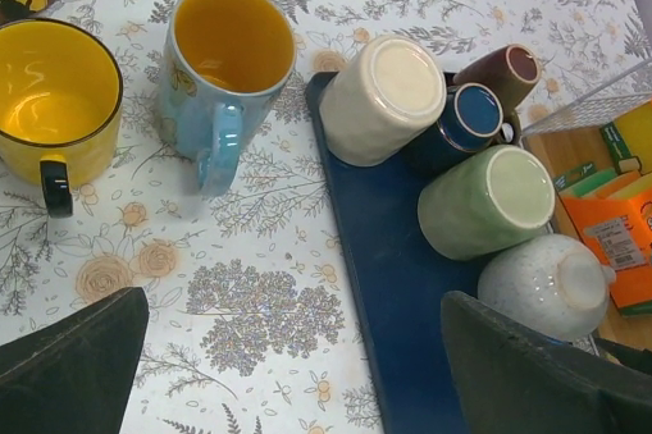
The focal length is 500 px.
if the hand moves 60cm straight ahead, does it still fall short of the white cup at 388,95
=> No.
Left/right offset of the white cup at 388,95 with respect to the end effector? I need it in centimetres.
=> Right by 7.0cm.
Give the along-axis distance from the fingertip plane to the blue mug at 228,59. I need it in centimetres.
=> 26.4cm.
Tell me the along-axis distance from the gripper's tips to the yellow mug at 41,78. I need it in centimetres.
=> 23.4cm.
hand lined up w/ the blue mug at 228,59 to within 4cm?
=> No.
The yellow mug at 41,78 sideways from the fingers: how far? I need it in centimetres.
=> Left by 18.3cm.
